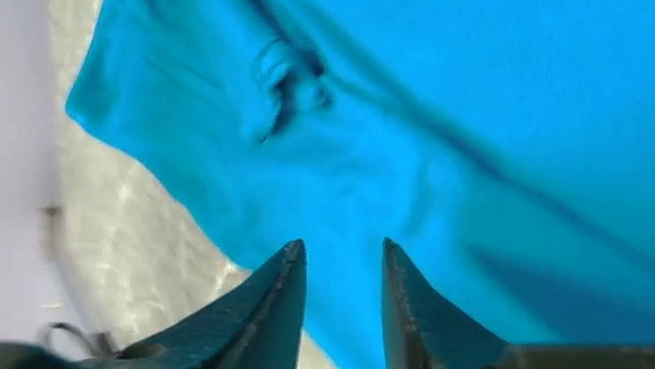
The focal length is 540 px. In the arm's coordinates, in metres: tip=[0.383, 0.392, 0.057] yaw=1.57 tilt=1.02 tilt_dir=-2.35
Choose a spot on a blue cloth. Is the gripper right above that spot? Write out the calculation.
Blue cloth: at (510, 69)
Spot straight below the gripper: (433, 228)
Gap right in the image ~ 0.025 m
Gap up in the image ~ 0.050 m
Image right, in the arm's axes = (cos(yaw), sin(yaw)) = (cos(1.57), sin(1.57)) = (0.001, 1.000)
Image up, in the arm's axes = (-sin(yaw), cos(yaw)) = (-1.000, 0.001)
Move = gap right * image right + gap up * image up = 0.025 * (0.001, 1.000) + 0.050 * (-1.000, 0.001) = (-0.050, 0.025) m
Target = tip + move = (0.383, 0.392) + (-0.050, 0.025) = (0.333, 0.417) m
Distance to move = sqrt((-0.050)**2 + 0.025**2) = 0.056 m
Lined up (within 0.02 m)? 0.056 >= 0.02, so no
